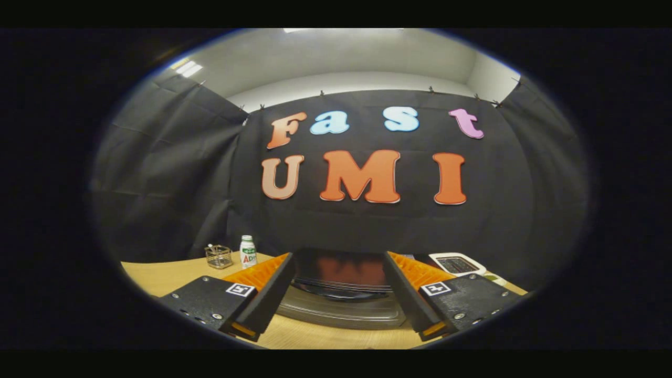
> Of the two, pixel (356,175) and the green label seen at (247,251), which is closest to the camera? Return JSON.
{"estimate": "green label seen at (247,251)"}
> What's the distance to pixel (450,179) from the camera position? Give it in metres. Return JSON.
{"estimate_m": 0.654}
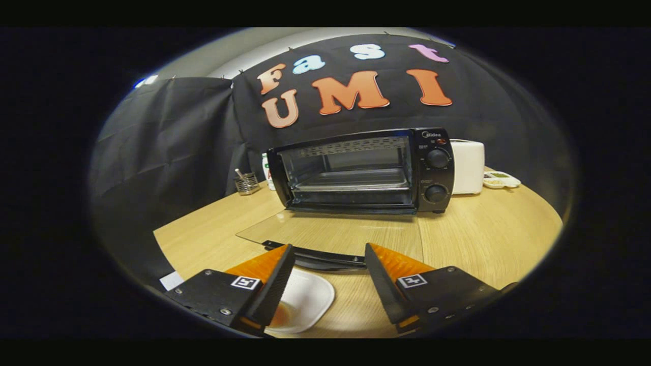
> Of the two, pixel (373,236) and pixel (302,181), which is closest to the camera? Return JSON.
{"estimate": "pixel (373,236)"}
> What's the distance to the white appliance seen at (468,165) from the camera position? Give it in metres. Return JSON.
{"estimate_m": 0.258}
